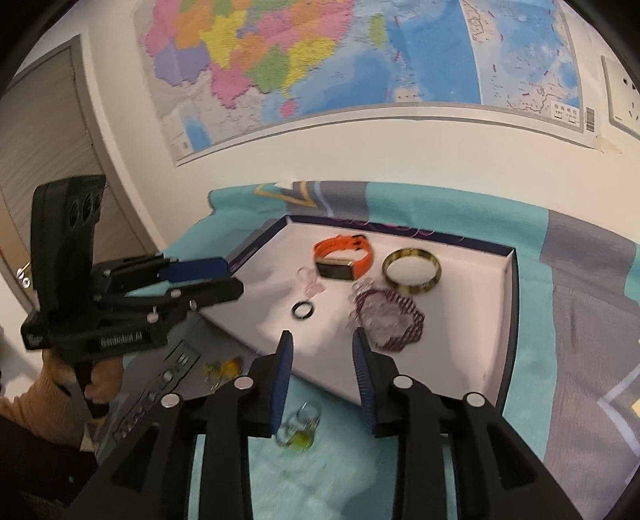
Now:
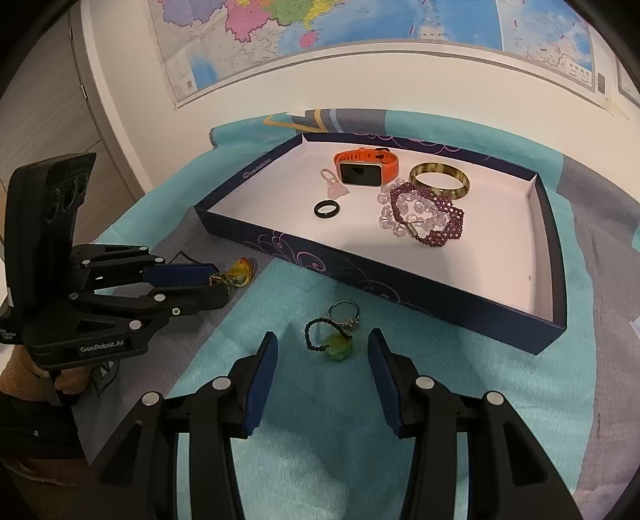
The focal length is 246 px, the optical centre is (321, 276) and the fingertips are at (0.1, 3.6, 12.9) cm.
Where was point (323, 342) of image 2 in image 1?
[289, 439]
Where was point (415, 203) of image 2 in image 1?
[379, 307]
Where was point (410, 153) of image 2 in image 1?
[386, 237]
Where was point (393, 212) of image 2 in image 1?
[359, 317]
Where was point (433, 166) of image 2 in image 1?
[407, 251]
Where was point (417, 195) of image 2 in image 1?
[382, 298]
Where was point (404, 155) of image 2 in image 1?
[380, 239]
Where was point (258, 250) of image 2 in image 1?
[245, 347]
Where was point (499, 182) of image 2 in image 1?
[475, 260]
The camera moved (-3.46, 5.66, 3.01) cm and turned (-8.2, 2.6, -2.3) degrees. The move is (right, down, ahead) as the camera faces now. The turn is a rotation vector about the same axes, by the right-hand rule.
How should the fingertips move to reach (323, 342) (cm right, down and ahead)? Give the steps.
Same point in image 1: (289, 439)
Lens distortion: too large to triangulate
Estimated depth ≈ 13.4 cm
Right of the camera = (x - centre x) · depth / focal length = (323 - 321) · 13.4 / 246 = 0.1 cm
Down from the camera = (y - centre y) · depth / focal length = (342 - 276) · 13.4 / 246 = 3.6 cm
From the fingertips = (right, down, depth) - fingertips = (0.1, 3.6, 13.4) - (0.1, 3.6, 12.9) = (0.0, 0.0, 0.5) cm
Would the fingertips close on that exact spot? yes
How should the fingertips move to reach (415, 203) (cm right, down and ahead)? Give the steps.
Same point in image 1: (379, 307)
Lens distortion: too large to triangulate
Estimated depth ≈ 17.8 cm
Right of the camera ≈ 7.4 cm
Down from the camera ≈ -5.8 cm
From the fingertips = (right, down, depth) - fingertips = (7.4, -5.8, 17.8) - (0.1, 3.6, 12.9) = (7.3, -9.4, 4.9) cm
Would the fingertips close on that exact spot? no
